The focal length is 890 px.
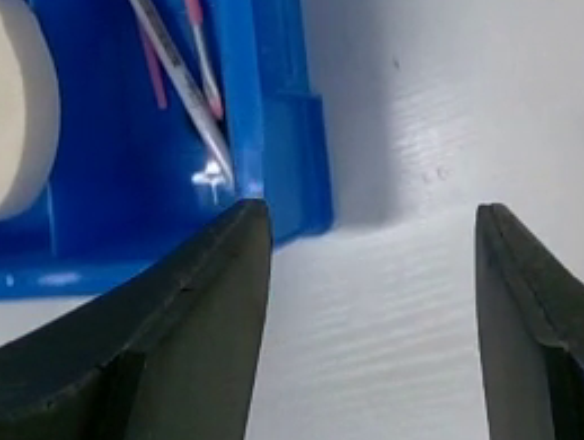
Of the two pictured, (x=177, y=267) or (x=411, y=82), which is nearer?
(x=177, y=267)

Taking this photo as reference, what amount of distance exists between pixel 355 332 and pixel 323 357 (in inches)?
0.67

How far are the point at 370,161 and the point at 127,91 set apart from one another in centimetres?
10.5

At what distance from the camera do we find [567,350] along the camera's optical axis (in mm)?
84

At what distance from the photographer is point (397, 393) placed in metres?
0.357

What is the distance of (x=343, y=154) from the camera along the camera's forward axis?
0.352 m

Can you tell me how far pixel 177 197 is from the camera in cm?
37.5

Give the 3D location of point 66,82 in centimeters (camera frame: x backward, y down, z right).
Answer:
(-33.3, -5.1, -8.2)

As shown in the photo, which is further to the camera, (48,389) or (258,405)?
(258,405)

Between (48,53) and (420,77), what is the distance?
13.6 cm

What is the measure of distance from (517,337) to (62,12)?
0.278 meters

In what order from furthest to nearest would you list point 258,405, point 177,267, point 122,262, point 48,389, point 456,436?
point 258,405 > point 456,436 > point 122,262 > point 177,267 > point 48,389

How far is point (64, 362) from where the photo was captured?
86 millimetres

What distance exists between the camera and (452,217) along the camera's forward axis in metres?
0.340

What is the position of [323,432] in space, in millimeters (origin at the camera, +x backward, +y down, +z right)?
(-370, 84, 14)

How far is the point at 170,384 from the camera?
9.5cm

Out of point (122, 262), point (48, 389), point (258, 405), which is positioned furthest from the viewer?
point (258, 405)

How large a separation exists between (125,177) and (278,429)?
0.120 meters

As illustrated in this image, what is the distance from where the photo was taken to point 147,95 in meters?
0.370

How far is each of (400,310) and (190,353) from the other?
25.6 centimetres

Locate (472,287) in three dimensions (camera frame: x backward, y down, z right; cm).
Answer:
(-34.1, 2.6, 7.0)

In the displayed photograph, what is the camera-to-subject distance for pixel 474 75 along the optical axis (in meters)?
0.329

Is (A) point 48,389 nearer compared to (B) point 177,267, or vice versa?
(A) point 48,389
